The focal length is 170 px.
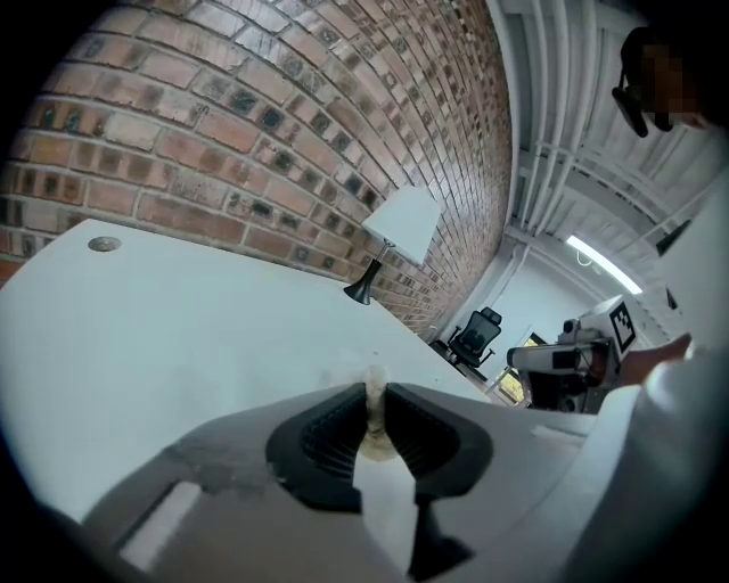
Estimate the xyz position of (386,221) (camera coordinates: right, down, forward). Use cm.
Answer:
(4.1, -19.6, 41.7)

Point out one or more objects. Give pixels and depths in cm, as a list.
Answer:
- black office chair [473, 334]: 235.5 cm

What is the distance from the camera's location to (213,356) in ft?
0.415

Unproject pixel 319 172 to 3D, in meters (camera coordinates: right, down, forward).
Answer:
(-0.122, -0.300, 0.349)

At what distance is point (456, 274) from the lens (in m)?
1.581

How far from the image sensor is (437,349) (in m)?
2.971

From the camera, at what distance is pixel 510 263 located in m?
2.655

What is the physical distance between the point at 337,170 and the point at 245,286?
35.1cm

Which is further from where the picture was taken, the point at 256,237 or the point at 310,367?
the point at 256,237

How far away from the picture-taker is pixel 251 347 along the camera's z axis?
6.53 inches

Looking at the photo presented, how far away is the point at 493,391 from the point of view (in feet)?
9.085

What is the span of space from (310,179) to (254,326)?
1.151 feet

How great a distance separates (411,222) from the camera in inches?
16.39

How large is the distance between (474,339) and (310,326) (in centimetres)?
269.9

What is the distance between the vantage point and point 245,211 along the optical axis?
0.972 feet

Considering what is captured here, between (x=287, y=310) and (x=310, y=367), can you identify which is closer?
(x=310, y=367)

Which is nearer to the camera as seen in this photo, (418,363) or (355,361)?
(355,361)

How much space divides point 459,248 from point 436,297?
49.3 centimetres
